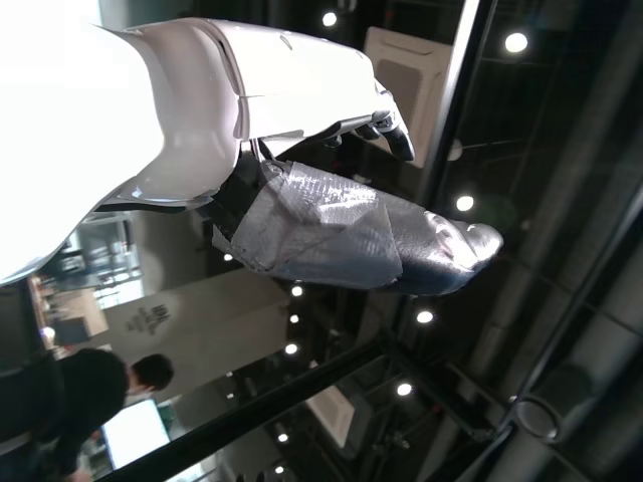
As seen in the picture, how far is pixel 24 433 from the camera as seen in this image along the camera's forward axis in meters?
1.75
